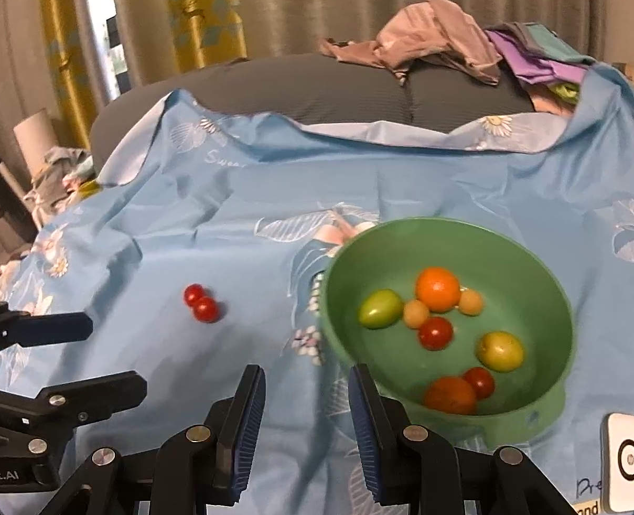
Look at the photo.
Report the depth value at the point at (578, 332). 264 mm
Tell me the distance from the camera to the point at (223, 88). 596 mm
what's the gap in depth from the point at (526, 320) to the point at (393, 82) 327 mm
